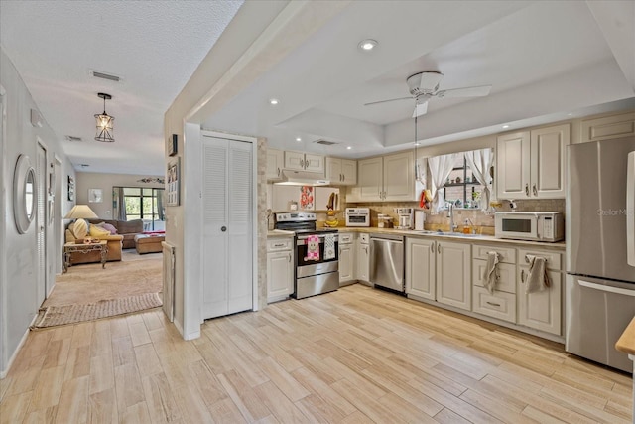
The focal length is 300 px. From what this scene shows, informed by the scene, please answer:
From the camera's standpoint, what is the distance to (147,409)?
1910 mm

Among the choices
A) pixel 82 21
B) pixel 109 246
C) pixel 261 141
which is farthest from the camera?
pixel 109 246

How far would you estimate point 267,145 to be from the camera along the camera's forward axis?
4043 mm

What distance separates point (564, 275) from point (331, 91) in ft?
8.73

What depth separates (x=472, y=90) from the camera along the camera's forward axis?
253 cm

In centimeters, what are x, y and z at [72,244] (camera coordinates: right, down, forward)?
(-493, 66, 609)

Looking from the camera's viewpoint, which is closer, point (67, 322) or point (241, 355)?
point (241, 355)

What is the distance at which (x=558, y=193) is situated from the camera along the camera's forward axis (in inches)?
120

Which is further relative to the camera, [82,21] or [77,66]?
[77,66]

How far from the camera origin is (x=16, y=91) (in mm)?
2539

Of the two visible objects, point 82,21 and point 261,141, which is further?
point 261,141

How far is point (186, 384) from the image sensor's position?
7.14 ft

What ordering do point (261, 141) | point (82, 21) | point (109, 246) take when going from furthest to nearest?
point (109, 246), point (261, 141), point (82, 21)

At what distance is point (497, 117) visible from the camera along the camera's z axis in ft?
10.5

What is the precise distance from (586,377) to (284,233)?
3176 millimetres

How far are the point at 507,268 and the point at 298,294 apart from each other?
2518 mm

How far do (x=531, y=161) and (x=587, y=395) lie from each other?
2.19 meters

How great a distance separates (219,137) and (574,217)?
3.53 meters

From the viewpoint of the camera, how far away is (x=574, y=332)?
8.37 ft

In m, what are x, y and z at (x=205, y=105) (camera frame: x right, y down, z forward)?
(-0.88, -0.84, 2.37)

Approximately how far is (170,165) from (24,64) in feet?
4.50

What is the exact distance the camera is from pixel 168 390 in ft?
6.90

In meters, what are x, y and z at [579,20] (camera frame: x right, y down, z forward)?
(1.67, -1.22, 1.92)
